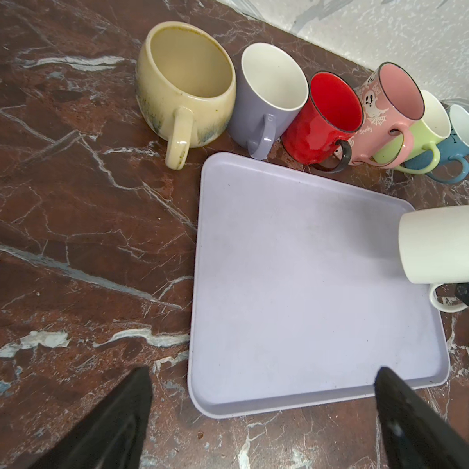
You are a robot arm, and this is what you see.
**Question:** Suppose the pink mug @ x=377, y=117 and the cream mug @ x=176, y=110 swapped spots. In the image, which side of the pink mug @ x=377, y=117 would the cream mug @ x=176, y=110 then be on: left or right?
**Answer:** right

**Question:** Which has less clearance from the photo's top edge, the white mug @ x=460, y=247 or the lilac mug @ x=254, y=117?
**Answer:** the lilac mug

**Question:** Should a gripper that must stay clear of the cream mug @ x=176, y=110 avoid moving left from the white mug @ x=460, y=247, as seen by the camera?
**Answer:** yes

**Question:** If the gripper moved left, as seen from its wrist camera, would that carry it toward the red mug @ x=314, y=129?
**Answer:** no

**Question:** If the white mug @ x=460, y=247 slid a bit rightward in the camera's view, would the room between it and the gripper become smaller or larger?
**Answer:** larger

